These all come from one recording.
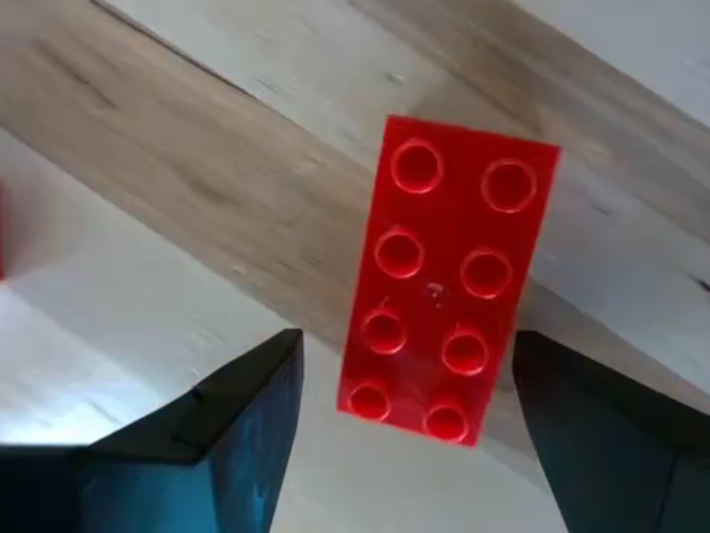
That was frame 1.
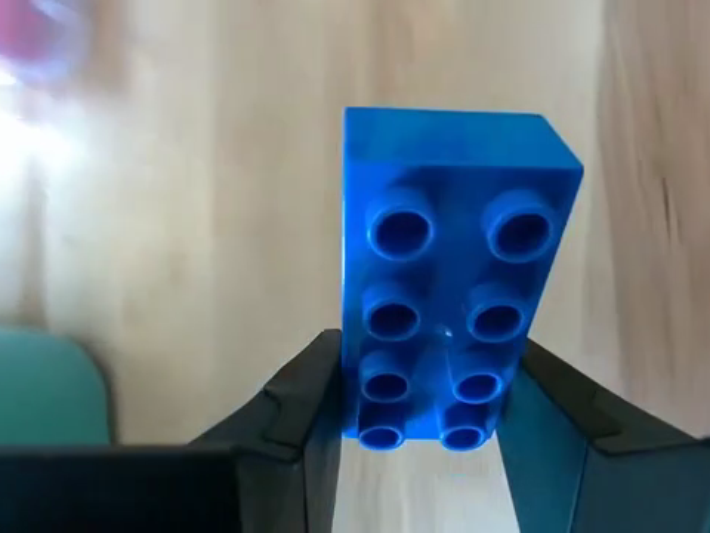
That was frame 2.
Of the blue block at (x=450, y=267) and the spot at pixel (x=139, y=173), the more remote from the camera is the spot at pixel (x=139, y=173).
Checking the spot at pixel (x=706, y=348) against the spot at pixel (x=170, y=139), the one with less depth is the spot at pixel (x=706, y=348).
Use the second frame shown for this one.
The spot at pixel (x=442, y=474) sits 17 cm from the camera.
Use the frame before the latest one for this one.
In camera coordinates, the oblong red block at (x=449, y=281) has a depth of 9 cm.
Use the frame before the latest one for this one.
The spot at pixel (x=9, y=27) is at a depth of 13 cm.
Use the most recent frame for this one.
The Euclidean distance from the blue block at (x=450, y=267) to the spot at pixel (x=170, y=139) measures 16 cm.
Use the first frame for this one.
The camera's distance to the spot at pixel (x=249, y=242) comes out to 13 cm.
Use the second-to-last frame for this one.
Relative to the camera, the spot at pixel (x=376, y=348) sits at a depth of 10 cm.
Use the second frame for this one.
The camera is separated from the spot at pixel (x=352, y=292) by 8 cm.
